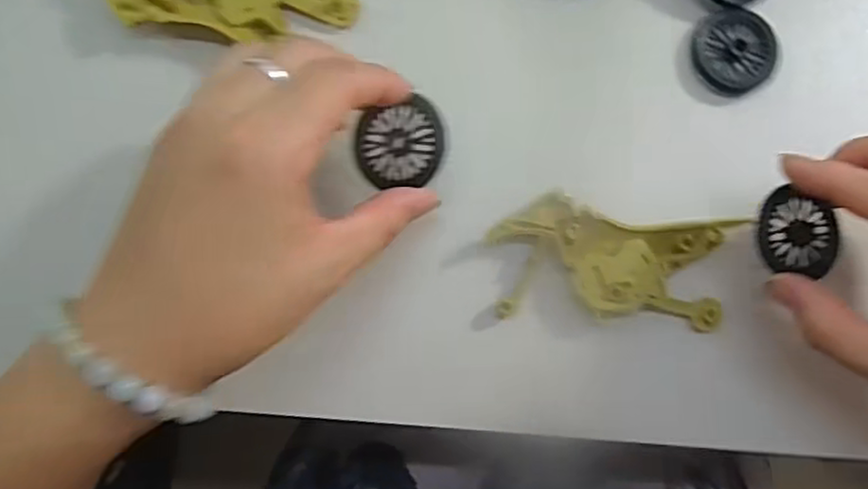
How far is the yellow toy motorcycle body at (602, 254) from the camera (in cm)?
28.1
